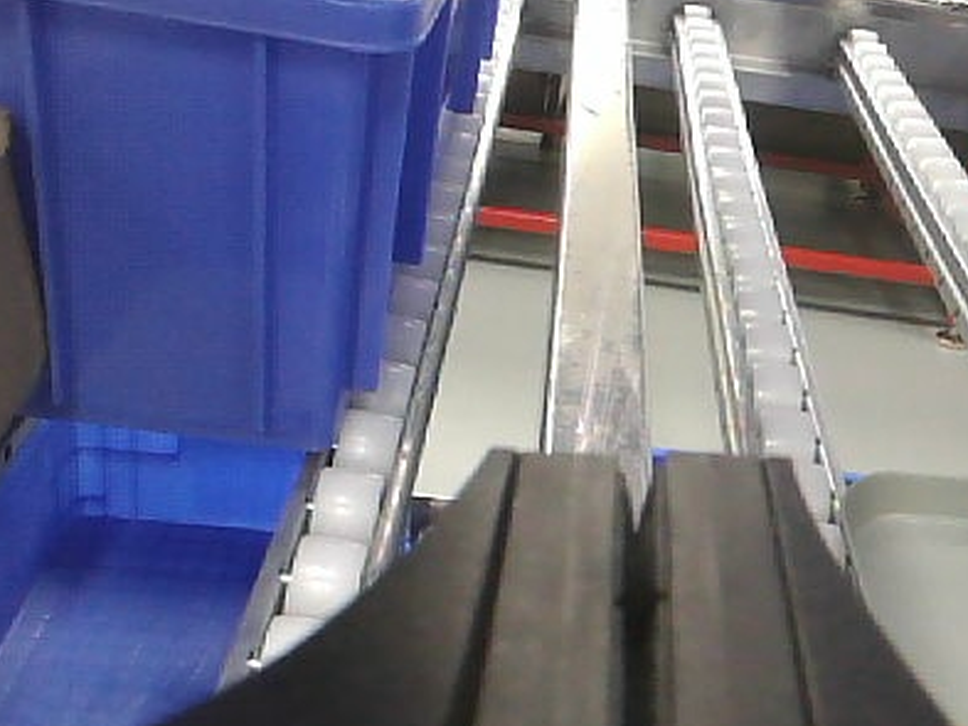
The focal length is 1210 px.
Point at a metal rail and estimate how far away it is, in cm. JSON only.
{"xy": [769, 404], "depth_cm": 53.3}
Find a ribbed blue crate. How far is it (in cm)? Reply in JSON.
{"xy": [254, 84], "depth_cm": 34.9}
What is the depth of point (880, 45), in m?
1.122
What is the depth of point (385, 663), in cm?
8.1
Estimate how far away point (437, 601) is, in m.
0.090
